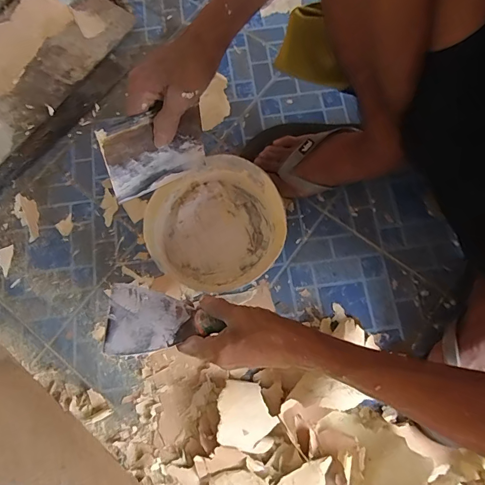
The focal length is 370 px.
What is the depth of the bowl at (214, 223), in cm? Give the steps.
Edges: (142, 225), (287, 226)
Real size across the view ≈ 20.5 cm
Size in the image = √((287 − 142)² + (226 − 225)²) = 145 px
Distance = focal length × real size / size in the image = 370 × 20.5 / 145 = 52.3 cm
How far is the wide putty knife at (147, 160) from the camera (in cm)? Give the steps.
Edges: (104, 163), (202, 132)
Real size across the view ≈ 11.2 cm
Size in the image = √((202 − 104)² + (163 − 132)²) = 103 px
Distance = focal length × real size / size in the image = 370 × 11.2 / 103 = 40.2 cm
